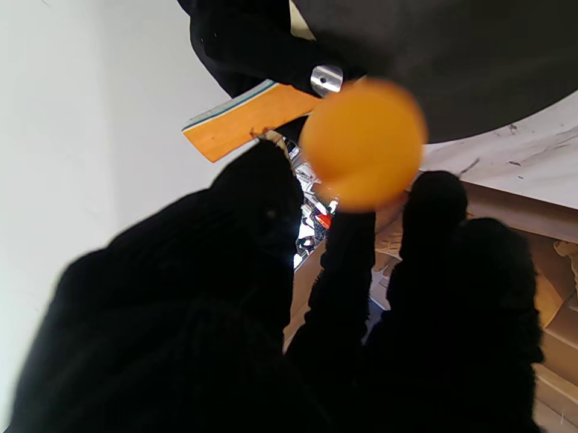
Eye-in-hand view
<question>Nearer to camera: the spot at pixel 448,67, or the spot at pixel 31,234? Answer in a sentence.</question>
<answer>The spot at pixel 448,67 is the nearer one.</answer>
<question>Tell me the distance from the viewpoint to the spot at pixel 158,103. Tell me briefly.</question>
<answer>Roughly 87.9 centimetres.</answer>
<question>distance camera the spot at pixel 77,126
Tell me briefly.</question>
<answer>Somewhere near 80.0 centimetres.</answer>
<question>Looking at this photo, what's the depth of the spot at pixel 141,79? Tell me briefly.</question>
<answer>83.5 centimetres, roughly.</answer>
<question>Tell me which of the spot at pixel 391,237 and the spot at pixel 480,127 sits nearer to the lens. Tell me briefly.</question>
<answer>Going with the spot at pixel 480,127.</answer>
<question>What is the Euclidean distance between the spot at pixel 31,234 and the spot at pixel 158,103? Answer in a sentence.</question>
<answer>That's roughly 46.5 centimetres.</answer>
